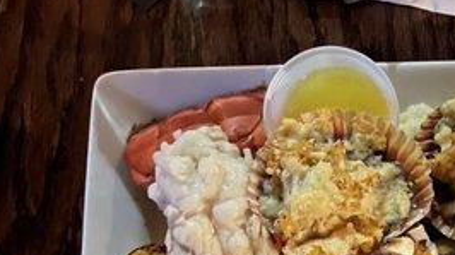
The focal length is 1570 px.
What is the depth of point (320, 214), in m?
0.709
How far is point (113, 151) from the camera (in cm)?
78.9
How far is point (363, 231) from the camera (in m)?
0.711
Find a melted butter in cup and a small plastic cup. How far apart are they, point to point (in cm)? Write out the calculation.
Melted butter in cup: pixel (329, 86), depth ≈ 78.4 cm
Small plastic cup: pixel (322, 62), depth ≈ 78.4 cm
Difference in the image plane ≈ 1.2 cm
Depth difference = 78.4 - 78.4 = 0.0 cm
Straight-line distance = sqrt(difference in the image plane^2 + depth difference^2) = sqrt(1.2^2 + 0.0^2) = 1.2 cm
